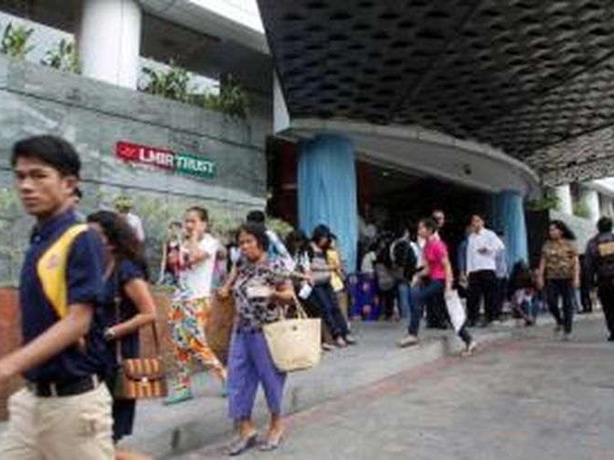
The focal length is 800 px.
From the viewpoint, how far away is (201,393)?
22.8 feet

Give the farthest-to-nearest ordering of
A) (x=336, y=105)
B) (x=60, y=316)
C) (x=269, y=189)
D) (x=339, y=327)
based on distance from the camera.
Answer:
1. (x=269, y=189)
2. (x=336, y=105)
3. (x=339, y=327)
4. (x=60, y=316)

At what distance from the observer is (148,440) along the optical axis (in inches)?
211

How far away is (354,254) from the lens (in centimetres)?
1682

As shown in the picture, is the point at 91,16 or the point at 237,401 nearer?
the point at 237,401

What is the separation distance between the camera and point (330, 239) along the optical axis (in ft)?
34.2

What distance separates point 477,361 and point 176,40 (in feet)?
31.9

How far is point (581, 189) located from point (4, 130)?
29250 mm

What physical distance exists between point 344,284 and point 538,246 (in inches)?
564

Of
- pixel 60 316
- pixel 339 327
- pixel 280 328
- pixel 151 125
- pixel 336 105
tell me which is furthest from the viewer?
pixel 336 105

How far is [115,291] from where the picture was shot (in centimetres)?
418

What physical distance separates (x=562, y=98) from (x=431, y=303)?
7.53 m

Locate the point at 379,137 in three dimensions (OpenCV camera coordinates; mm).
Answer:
(1605, -2042, 17581)

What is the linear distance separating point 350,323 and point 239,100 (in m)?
4.56

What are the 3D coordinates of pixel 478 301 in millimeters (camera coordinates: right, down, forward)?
(2617, 1091, 12194)

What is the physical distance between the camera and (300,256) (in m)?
9.45

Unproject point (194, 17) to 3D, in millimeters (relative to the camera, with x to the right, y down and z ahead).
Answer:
(-2112, -4007, 14939)

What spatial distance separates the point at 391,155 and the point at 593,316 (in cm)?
583

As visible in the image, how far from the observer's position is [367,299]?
1483 cm

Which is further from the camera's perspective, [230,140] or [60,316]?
[230,140]

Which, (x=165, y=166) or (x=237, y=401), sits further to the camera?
(x=165, y=166)

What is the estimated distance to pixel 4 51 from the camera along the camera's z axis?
444 inches

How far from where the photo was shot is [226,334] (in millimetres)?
8273
